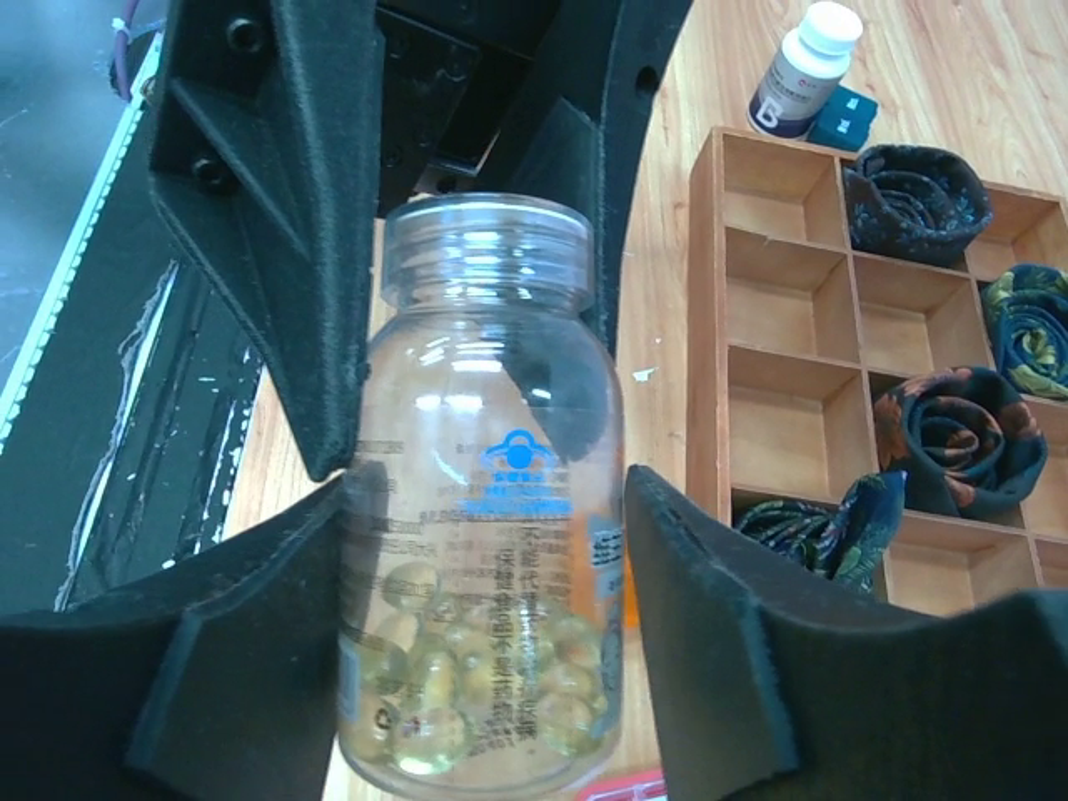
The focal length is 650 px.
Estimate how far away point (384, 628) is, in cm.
9.7
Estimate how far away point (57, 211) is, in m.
0.39
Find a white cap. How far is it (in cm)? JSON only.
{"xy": [831, 29], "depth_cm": 43.6}
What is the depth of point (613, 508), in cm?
10.8
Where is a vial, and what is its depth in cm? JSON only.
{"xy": [484, 543], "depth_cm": 9.5}
